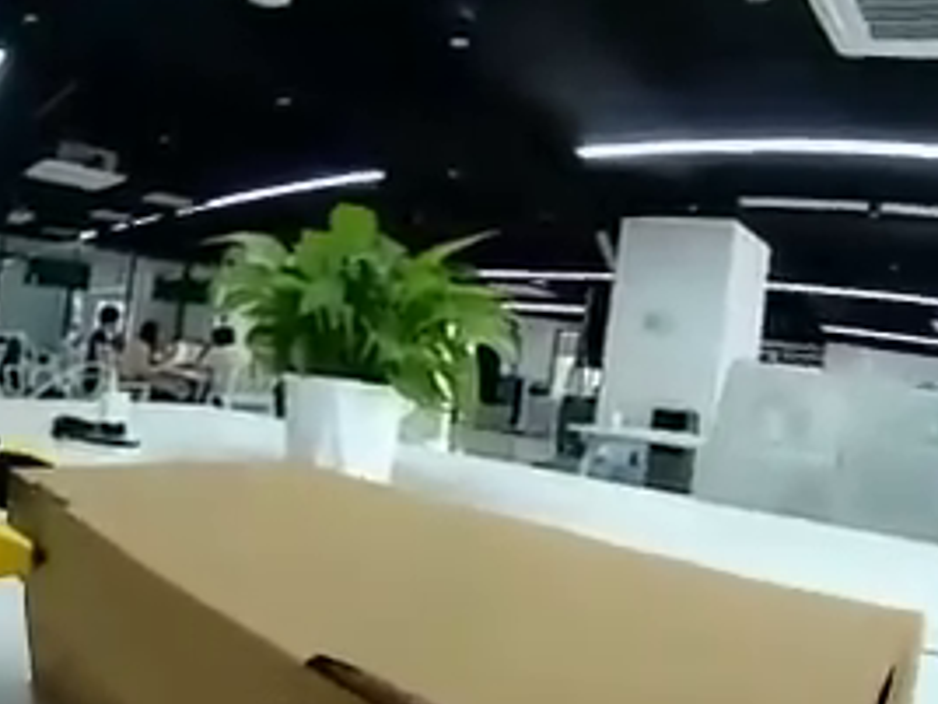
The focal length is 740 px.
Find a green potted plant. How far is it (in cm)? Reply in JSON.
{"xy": [362, 330], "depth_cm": 80.9}
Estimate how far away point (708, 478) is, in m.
1.249
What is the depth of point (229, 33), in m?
3.212
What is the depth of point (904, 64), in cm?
276.9
